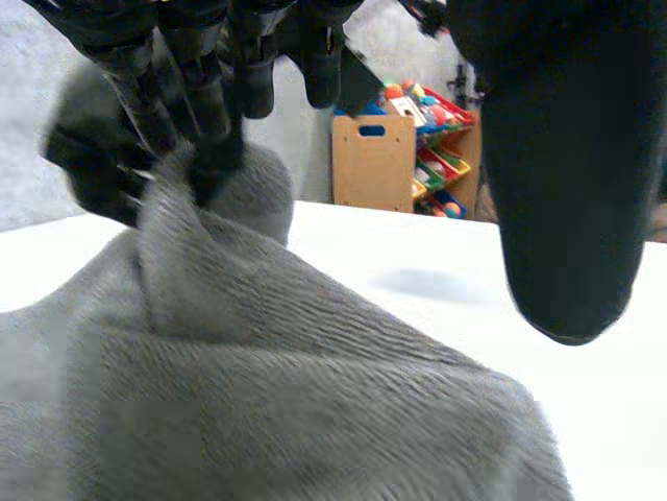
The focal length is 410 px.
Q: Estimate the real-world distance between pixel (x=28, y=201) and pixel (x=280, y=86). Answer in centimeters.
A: 68.9 centimeters
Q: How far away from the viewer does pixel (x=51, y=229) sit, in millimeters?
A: 650 millimeters
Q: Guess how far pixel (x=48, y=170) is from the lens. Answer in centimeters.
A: 67.1 centimeters
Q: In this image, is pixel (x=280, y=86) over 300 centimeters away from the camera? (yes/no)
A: No
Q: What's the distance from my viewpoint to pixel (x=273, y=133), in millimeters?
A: 1119 millimeters
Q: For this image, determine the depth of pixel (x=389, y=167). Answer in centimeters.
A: 131.6 centimeters
